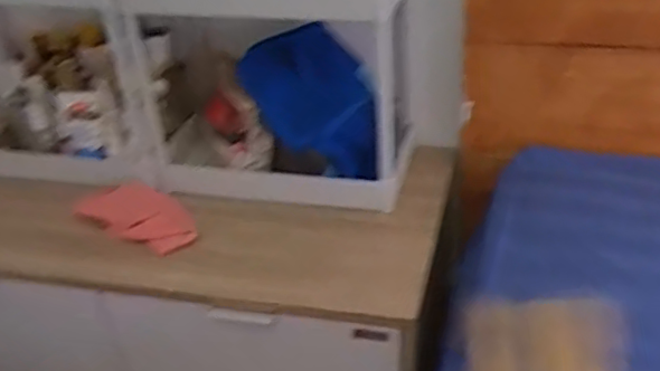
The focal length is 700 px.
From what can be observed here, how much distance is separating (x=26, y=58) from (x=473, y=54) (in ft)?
2.577

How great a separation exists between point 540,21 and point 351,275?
1.284 ft

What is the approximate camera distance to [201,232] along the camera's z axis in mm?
943

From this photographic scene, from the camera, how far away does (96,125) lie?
3.442 feet

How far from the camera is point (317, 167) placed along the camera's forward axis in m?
0.926

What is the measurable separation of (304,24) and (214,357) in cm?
53.8

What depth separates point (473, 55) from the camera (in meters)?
0.906

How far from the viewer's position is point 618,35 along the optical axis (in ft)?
2.804

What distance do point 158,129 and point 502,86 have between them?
0.496m

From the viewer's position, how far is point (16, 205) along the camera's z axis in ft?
3.691

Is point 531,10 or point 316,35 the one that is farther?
point 316,35

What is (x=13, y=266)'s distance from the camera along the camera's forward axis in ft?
2.996

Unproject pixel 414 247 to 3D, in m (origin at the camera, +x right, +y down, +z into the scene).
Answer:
(0.106, 0.078, 0.874)

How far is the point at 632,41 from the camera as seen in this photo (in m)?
0.857

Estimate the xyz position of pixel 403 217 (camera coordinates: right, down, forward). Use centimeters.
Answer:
(9.8, 4.2, 92.9)

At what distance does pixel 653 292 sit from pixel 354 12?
53.2cm

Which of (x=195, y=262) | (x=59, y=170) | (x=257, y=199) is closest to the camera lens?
(x=195, y=262)

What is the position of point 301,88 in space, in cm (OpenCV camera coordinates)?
(-4.2, -14.6, 107.2)

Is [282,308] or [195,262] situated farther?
[195,262]

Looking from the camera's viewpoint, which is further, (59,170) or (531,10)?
(59,170)

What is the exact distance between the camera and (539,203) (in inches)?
32.53

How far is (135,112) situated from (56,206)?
0.218 m

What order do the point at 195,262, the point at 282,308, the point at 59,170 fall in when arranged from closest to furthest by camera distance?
the point at 282,308
the point at 195,262
the point at 59,170
